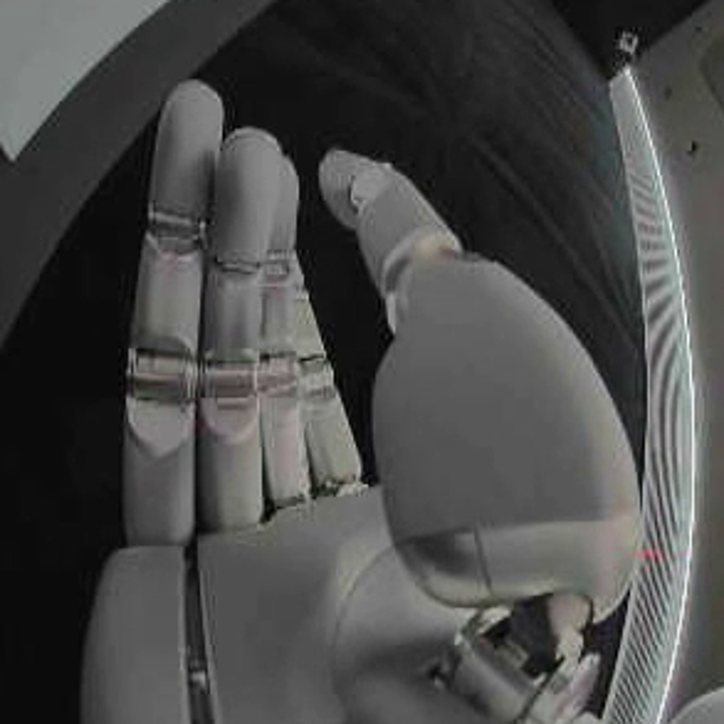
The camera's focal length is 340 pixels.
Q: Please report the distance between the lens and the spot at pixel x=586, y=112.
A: The camera is 1.474 m from the spot at pixel x=586, y=112.
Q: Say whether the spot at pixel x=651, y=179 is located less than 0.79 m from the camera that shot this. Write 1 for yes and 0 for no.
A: 0
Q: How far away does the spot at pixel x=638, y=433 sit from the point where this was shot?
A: About 1.121 m.
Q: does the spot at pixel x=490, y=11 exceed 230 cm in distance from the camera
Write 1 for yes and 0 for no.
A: 0
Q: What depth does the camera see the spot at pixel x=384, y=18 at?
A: I'd say 0.775 m.
